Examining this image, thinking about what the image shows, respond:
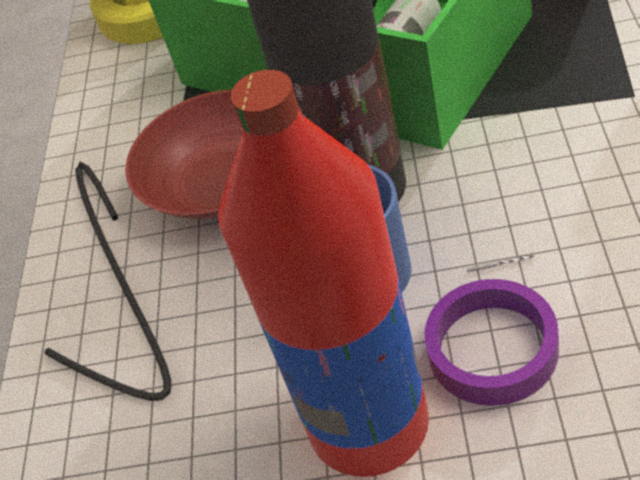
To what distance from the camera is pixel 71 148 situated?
0.963 meters

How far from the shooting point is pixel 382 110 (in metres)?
0.750

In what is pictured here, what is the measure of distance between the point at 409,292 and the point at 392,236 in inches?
2.56

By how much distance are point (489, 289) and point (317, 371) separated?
200 mm

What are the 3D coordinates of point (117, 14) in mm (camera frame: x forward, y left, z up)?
(1042, 219, 244)

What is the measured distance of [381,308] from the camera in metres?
0.546

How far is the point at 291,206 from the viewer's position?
18.88 inches

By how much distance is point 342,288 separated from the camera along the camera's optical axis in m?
0.512

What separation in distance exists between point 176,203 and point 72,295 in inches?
4.81

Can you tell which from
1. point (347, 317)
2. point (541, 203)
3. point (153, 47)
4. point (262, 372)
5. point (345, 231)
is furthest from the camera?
point (153, 47)

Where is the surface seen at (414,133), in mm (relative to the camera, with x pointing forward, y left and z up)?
(857, -84, 95)

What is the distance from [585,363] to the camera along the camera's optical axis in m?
0.685

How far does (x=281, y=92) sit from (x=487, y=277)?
13.59 inches

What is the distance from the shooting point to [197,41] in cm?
92.6

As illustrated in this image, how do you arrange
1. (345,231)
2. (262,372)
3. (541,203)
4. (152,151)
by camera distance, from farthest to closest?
(152,151), (541,203), (262,372), (345,231)

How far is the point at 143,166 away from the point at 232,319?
19.1 centimetres

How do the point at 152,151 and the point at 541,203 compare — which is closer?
the point at 541,203

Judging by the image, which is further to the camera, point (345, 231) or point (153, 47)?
point (153, 47)

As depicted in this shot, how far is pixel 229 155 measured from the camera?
0.901m

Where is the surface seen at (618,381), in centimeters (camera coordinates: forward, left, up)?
(67.0, -20.8, -9.9)

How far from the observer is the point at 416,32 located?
913mm

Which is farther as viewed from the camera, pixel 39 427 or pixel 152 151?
pixel 152 151

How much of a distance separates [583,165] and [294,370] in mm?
360
